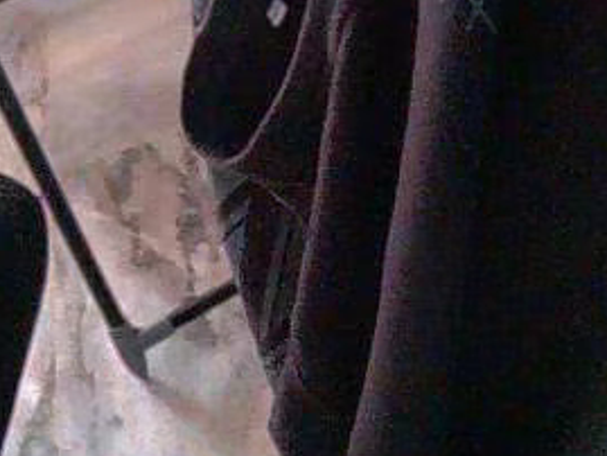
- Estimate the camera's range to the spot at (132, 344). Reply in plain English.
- The spot at (132, 344) sits 87.7 cm from the camera.
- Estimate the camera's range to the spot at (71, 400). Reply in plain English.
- The spot at (71, 400) sits 88.6 cm from the camera.
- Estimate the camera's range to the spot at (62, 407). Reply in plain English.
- The spot at (62, 407) sits 88.2 cm from the camera.
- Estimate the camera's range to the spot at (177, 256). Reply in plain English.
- The spot at (177, 256) sits 101.8 cm from the camera.
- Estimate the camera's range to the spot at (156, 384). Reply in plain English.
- The spot at (156, 384) sits 89.1 cm from the camera.
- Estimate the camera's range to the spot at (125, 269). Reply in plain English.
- The spot at (125, 269) sits 100.9 cm from the camera.
